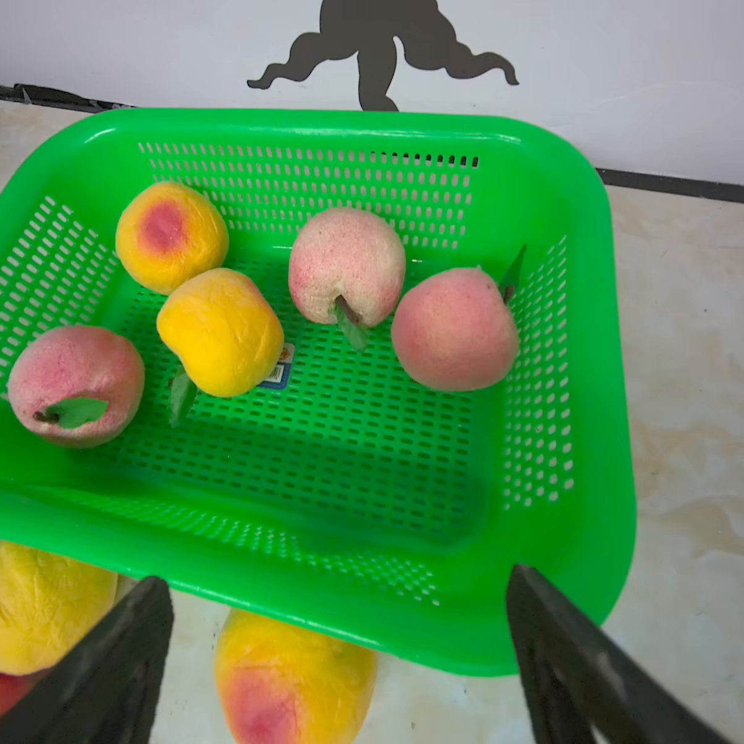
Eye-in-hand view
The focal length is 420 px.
What two moves in the plane normal to the approach direction would put the TCP in line with the pink peach at [349, 252] (cm)? Roughly is fine.
Answer: right: 0 cm, then up: 3 cm
Give the depth of the pink peach at [349, 252] relative to the camera. [cm] Roughly is fine.
Answer: 26 cm
What side-to-side motion aligns the claw with the red-spotted peach at [76, 378] (cm)? Roughly is fine.
Answer: left: 16 cm
How far in the gripper's pointing direction does the red-spotted peach at [76, 378] lie beyond the fingertips (cm)? Roughly is fine.
Answer: 16 cm
How far off is the green basket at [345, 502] from the hand's fingertips (cm)? Roughly is fine.
Answer: 17 cm
